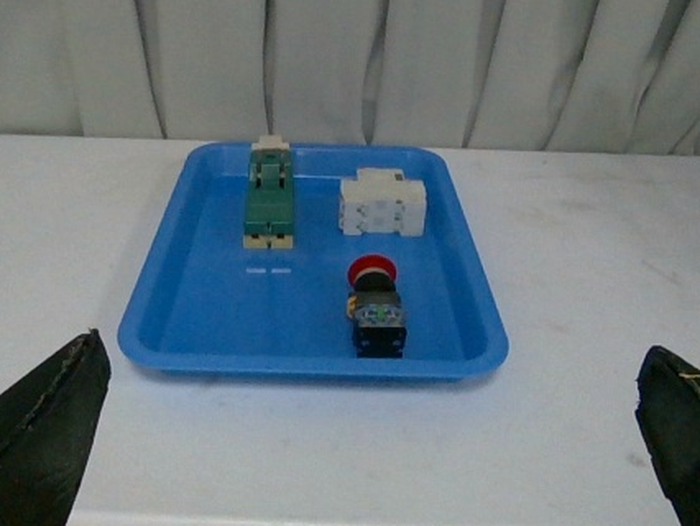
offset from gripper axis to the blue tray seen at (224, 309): left 2.8 inches / down 10.2 inches
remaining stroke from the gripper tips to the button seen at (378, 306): 11.3 inches
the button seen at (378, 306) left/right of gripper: right
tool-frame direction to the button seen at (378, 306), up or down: down
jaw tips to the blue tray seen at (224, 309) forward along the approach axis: 12.8 inches
